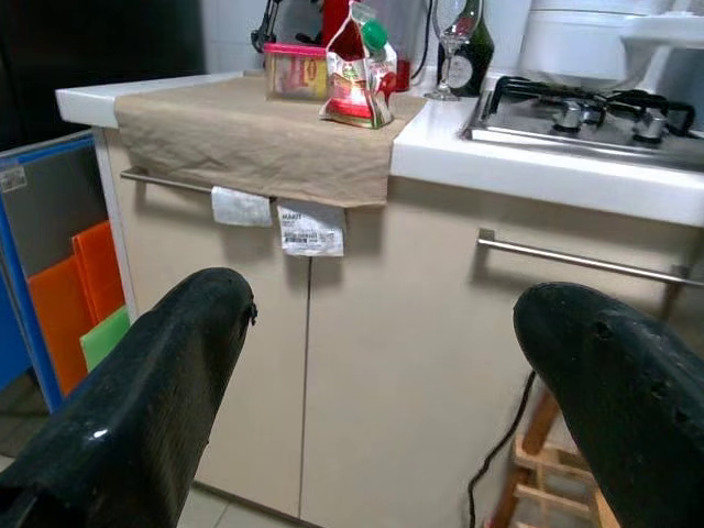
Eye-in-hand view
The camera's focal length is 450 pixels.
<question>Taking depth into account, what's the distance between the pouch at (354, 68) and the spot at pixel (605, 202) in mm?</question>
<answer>267</answer>
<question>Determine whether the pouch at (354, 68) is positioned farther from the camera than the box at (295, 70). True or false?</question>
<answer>False</answer>
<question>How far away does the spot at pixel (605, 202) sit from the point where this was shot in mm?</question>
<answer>392</answer>
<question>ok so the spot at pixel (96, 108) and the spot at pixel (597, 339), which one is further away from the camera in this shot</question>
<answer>spot at pixel (96, 108)</answer>
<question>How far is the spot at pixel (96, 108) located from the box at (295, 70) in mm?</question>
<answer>239</answer>
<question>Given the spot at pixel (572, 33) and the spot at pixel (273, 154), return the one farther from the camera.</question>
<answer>spot at pixel (572, 33)</answer>
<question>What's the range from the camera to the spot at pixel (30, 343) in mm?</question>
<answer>613</answer>
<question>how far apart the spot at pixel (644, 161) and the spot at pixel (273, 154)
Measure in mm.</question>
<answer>346</answer>
